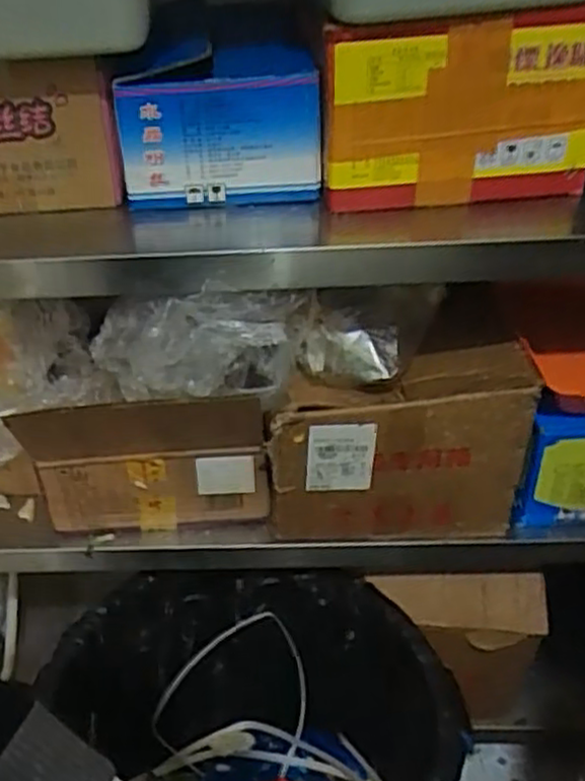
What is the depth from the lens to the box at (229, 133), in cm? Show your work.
Edges: (115, 123), (321, 123)
True size across the line of sight: about 23.3 cm
Size in the image = 321 - 115 = 206 px
Focal length: about 740 px
Distance = focal length * true size / size in the image = 740 * 23.3 / 206 = 83.7 cm
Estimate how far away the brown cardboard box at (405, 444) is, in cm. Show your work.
Edges: (268, 439), (530, 439)
True size across the line of sight: about 34.1 cm
Size in the image = 530 - 268 = 262 px
Distance = focal length * true size / size in the image = 740 * 34.1 / 262 = 96.3 cm
